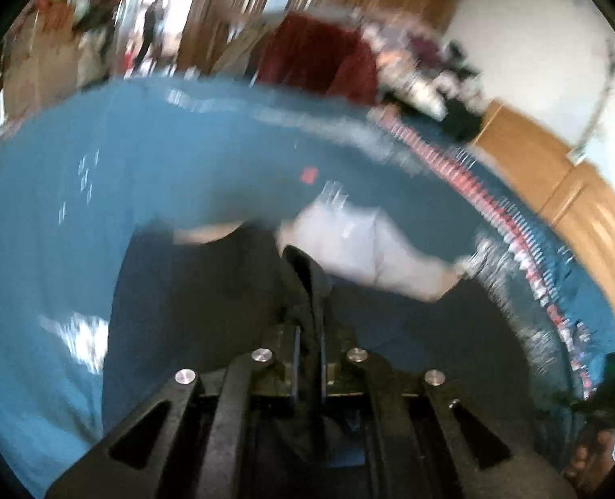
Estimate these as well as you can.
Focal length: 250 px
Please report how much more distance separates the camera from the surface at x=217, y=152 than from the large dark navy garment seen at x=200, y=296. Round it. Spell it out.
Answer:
sixteen centimetres
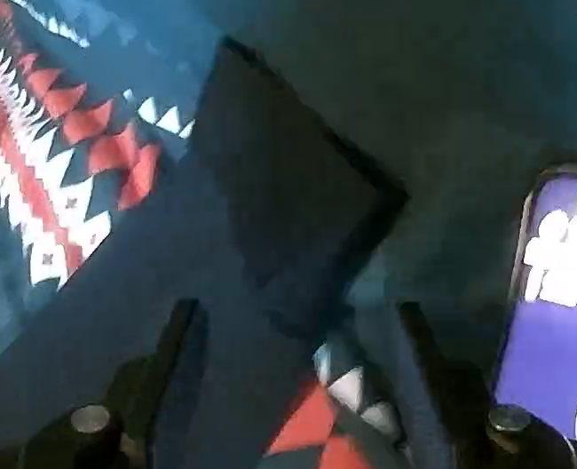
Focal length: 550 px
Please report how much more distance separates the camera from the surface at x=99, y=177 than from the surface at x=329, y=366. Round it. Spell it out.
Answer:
eleven centimetres
